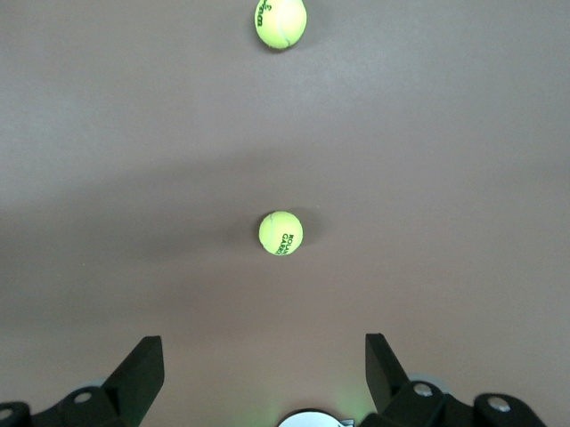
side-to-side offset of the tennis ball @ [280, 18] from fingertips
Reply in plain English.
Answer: It comes to 0.5 cm to the right.
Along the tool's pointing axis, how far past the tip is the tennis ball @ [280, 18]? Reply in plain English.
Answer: Approx. 29.9 cm.
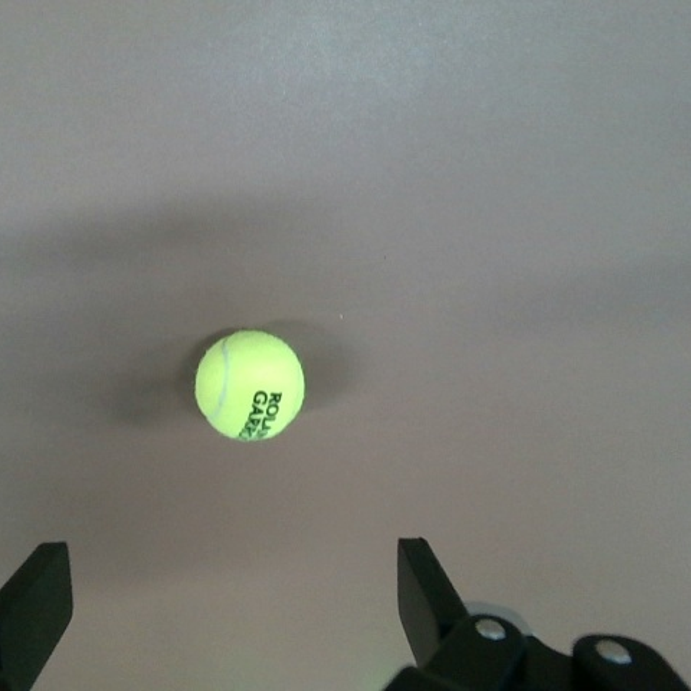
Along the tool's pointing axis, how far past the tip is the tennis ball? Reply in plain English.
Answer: Approx. 16.1 cm.
